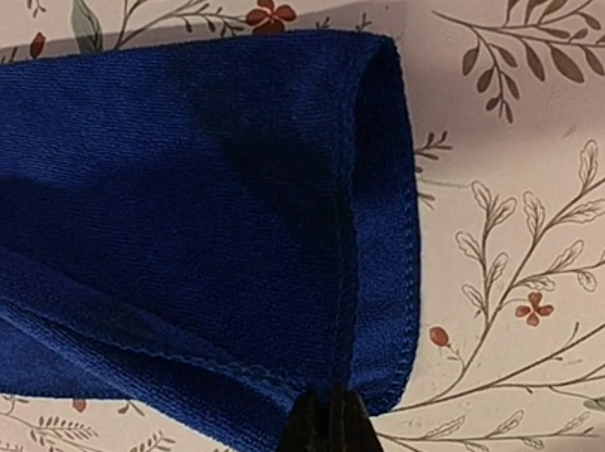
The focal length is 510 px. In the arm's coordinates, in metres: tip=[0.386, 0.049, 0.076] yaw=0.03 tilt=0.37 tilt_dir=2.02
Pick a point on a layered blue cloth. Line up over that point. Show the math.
Layered blue cloth: pixel (175, 228)
Spot straight below the gripper: (359, 294)
Gap right in the image ≈ -0.059 m
Gap up in the image ≈ 0.021 m
Image right, in the arm's axes = (cos(yaw), sin(yaw)) = (cos(0.03), sin(0.03)) = (1.000, 0.030)
Image up, in the arm's axes = (-sin(yaw), cos(yaw)) = (-0.030, 1.000)
Move = gap right · image right + gap up · image up = -0.059 · (1.000, 0.030) + 0.021 · (-0.030, 1.000) = (-0.060, 0.019) m
New position = tip + move = (0.386, 0.049) + (-0.060, 0.019) = (0.326, 0.068) m
Distance to move = √((-0.060)² + 0.019²) = 0.063 m
Lined up before the move (within 0.02 m)? 0.063 ≥ 0.02, so no
